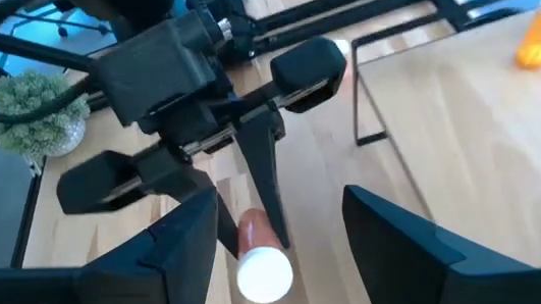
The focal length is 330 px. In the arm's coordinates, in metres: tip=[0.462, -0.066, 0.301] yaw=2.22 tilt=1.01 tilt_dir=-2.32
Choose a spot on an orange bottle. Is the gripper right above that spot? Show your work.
Orange bottle: pixel (264, 274)
Going straight down, the gripper lands at: (328, 294)
Gap right in the picture ≈ -0.022 m
Gap up in the picture ≈ -0.009 m (measured in the arm's xy plane; from this camera angle, the point appears above the landing spot)
Picture right, in the arm's axes = (cos(yaw), sin(yaw)) = (cos(2.22), sin(2.22)) = (-0.605, 0.797)
Picture up, in the arm's axes = (-sin(yaw), cos(yaw)) = (-0.797, -0.605)
Move = gap right * picture right + gap up * picture up = -0.022 * (-0.605, 0.797) + (-0.009) * (-0.797, -0.605) = (0.020, -0.012) m
Target = tip + move = (0.462, -0.066) + (0.020, -0.012) = (0.482, -0.078) m
Distance to move = sqrt(0.020^2 + (-0.012)^2) = 0.023 m
Lined up (within 0.02 m)? 0.023 >= 0.02, so no
